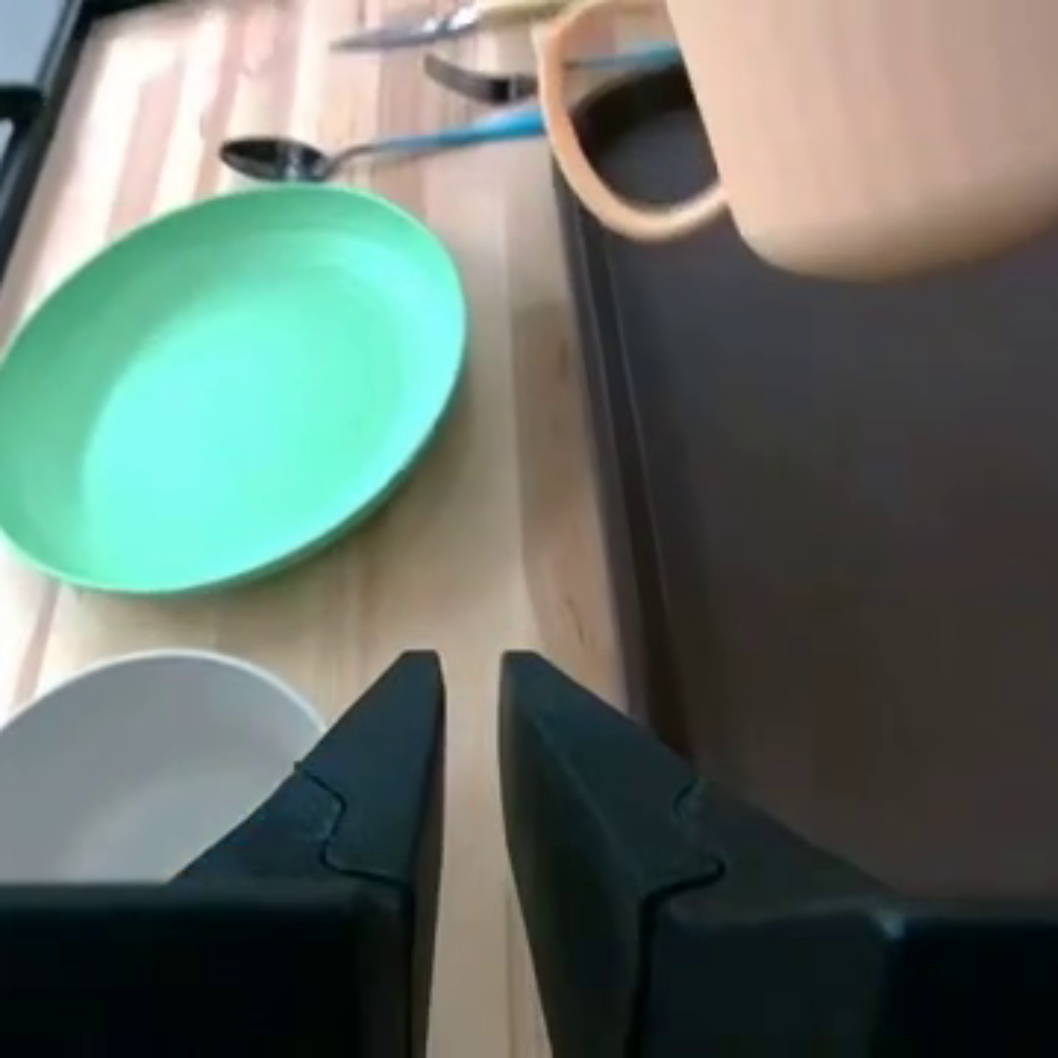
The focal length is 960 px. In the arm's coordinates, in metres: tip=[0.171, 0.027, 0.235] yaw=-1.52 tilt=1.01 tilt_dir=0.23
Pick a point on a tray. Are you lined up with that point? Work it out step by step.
Tray: pixel (965, 474)
Where the gripper would land if it went straight down: (634, 1041)
Offset right in the image ≈ 0.157 m
Offset up in the image ≈ 0.192 m
Image right, in the arm's axes = (cos(yaw), sin(yaw)) = (cos(-1.52), sin(-1.52)) = (0.051, -0.999)
Image up, in the arm's axes = (-sin(yaw), cos(yaw)) = (0.999, 0.051)
Move = offset right × image right + offset up × image up = 0.157 × (0.051, -0.999) + 0.192 × (0.999, 0.051) = (0.200, -0.147) m
Goal = tip + move = (0.171, 0.027) + (0.200, -0.147) = (0.371, -0.120) m
Length of the move = √(0.200² + (-0.147)²) = 0.248 m
Lined up (within 0.02 m)? 0.248 ≥ 0.02, so no
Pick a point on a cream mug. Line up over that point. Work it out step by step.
Cream mug: pixel (921, 121)
Where the gripper would land if it went straight down: (634, 1041)
Offset right in the image ≈ 0.086 m
Offset up in the image ≈ 0.120 m
Image right, in the arm's axes = (cos(yaw), sin(yaw)) = (cos(-1.52), sin(-1.52)) = (0.051, -0.999)
Image up, in the arm's axes = (-sin(yaw), cos(yaw)) = (0.999, 0.051)
Move = offset right × image right + offset up × image up = 0.086 × (0.051, -0.999) + 0.120 × (0.999, 0.051) = (0.124, -0.080) m
Goal = tip + move = (0.171, 0.027) + (0.124, -0.080) = (0.295, -0.053) m
Length of the move = √(0.124² + (-0.080)²) = 0.148 m
Lined up already (within 0.02 m)? 0.148 ≥ 0.02, so no
